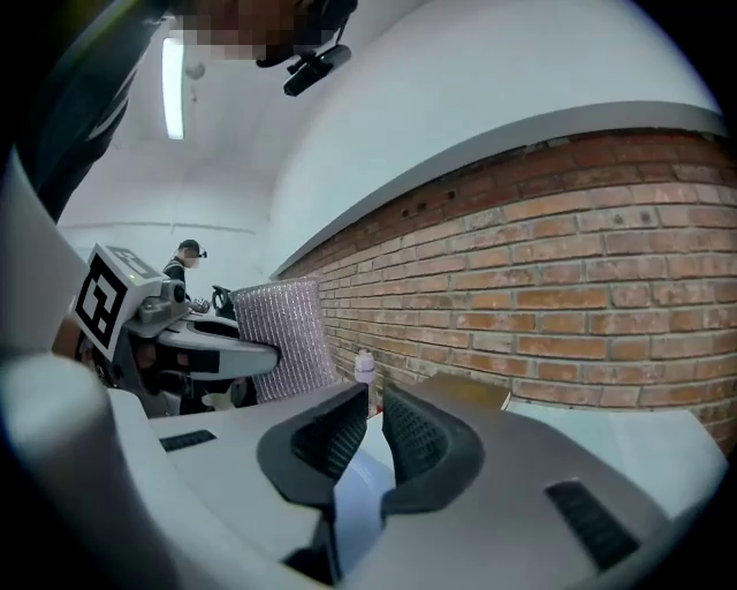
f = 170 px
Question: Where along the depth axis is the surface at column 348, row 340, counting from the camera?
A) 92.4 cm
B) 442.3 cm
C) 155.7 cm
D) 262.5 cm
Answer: A) 92.4 cm

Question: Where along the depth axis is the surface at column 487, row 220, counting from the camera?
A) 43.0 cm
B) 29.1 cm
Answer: A) 43.0 cm

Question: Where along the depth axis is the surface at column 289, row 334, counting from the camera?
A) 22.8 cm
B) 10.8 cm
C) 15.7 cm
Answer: C) 15.7 cm

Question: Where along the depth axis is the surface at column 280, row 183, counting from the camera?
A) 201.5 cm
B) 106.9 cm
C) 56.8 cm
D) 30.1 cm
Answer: A) 201.5 cm

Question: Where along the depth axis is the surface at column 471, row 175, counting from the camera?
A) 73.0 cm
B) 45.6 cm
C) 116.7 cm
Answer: B) 45.6 cm

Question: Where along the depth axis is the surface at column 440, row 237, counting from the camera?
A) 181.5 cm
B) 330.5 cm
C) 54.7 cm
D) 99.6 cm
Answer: C) 54.7 cm

